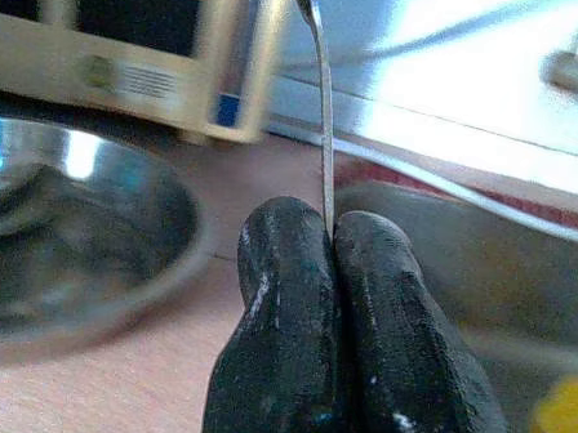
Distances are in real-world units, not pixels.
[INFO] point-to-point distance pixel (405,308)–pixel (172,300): 16cm
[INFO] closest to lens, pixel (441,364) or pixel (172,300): Pixel (441,364)
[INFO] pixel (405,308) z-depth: 7cm
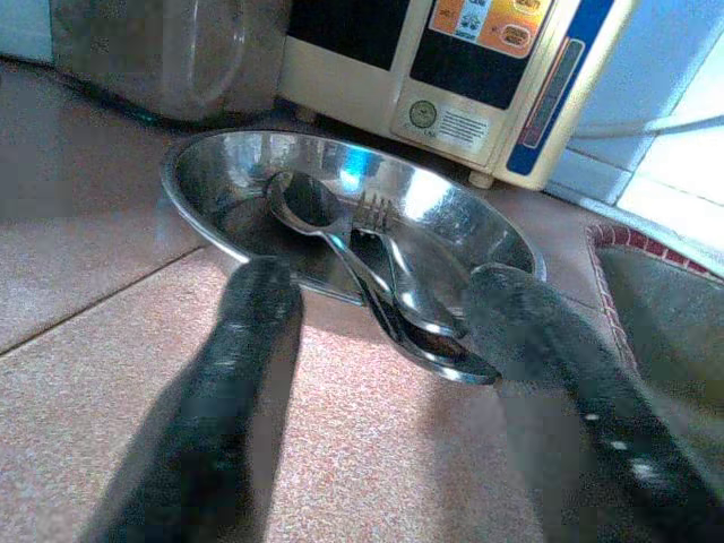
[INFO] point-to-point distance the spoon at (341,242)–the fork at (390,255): 2cm
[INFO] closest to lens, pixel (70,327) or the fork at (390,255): Pixel (70,327)
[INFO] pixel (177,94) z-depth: 26cm
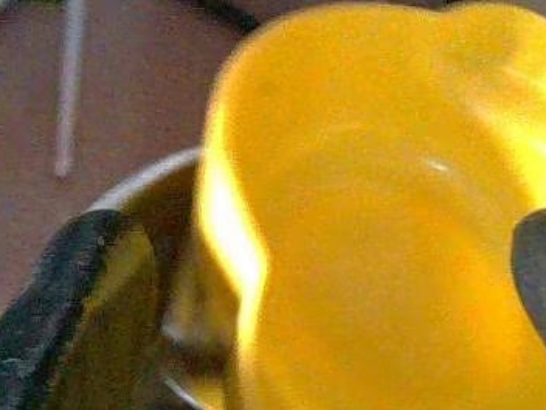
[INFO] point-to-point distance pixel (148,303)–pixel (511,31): 11cm
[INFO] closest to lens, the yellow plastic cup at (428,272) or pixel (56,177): The yellow plastic cup at (428,272)
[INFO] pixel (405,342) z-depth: 13cm
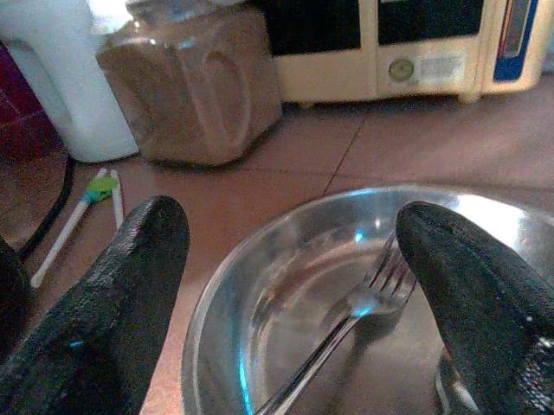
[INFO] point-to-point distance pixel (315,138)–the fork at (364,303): 19cm
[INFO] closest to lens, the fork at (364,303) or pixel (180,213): Pixel (180,213)
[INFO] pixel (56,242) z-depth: 24cm
